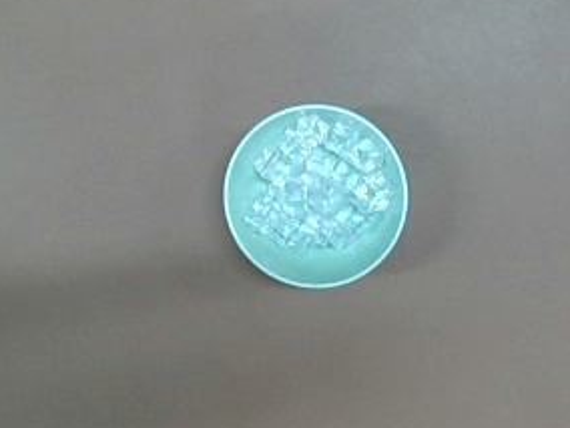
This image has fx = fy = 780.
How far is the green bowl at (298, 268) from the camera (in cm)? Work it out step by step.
True span ≈ 13.7 cm
Edges: (223, 196), (408, 196)
Apparent span = 408 - 223 = 185 px
Depth = focal length · true span / apparent span = 780 · 13.7 / 185 = 57.8 cm
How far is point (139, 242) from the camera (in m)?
0.625
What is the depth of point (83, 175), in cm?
61.7
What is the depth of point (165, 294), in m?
0.632
